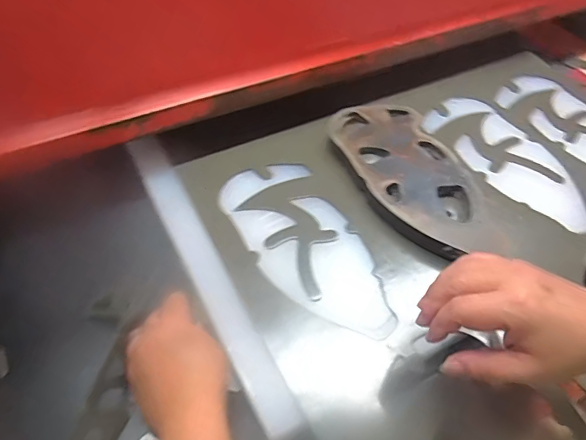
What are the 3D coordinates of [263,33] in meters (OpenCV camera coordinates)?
(-0.058, -0.363, 0.914)

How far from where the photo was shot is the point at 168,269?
56.5 centimetres

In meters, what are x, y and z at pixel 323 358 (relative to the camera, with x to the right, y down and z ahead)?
(0.026, 0.120, 0.405)

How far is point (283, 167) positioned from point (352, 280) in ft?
0.543

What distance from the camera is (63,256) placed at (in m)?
0.530

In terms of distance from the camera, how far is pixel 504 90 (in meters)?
0.663

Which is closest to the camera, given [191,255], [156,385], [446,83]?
[156,385]

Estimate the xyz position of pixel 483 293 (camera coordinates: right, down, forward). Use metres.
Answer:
(0.127, 0.049, 0.311)

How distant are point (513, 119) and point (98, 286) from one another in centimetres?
55.7

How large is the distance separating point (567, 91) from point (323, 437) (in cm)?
58.4

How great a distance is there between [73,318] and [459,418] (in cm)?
39.4

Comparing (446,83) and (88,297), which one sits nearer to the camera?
(88,297)

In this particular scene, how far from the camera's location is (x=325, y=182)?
53.8cm

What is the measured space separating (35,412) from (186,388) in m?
0.196

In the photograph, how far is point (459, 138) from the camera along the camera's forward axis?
0.588 metres

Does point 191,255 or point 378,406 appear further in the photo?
point 191,255

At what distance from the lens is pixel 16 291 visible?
493 millimetres

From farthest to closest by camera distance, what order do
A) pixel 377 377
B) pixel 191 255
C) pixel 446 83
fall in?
pixel 446 83 → pixel 191 255 → pixel 377 377

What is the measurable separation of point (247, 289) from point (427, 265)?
0.594 feet

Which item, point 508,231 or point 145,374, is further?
point 508,231

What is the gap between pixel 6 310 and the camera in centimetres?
47.8

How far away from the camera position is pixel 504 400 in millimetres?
381

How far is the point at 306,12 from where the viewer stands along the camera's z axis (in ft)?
2.930
